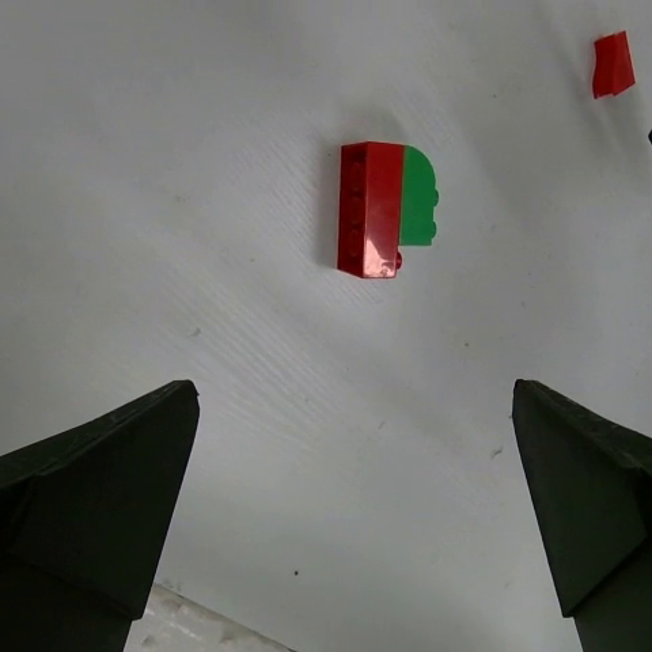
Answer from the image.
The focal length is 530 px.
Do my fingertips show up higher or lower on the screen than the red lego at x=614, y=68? The fingertips are lower in the picture.
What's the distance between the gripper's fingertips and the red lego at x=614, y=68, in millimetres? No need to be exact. 285 millimeters from the fingertips.
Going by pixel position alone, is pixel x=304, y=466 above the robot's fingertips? No.
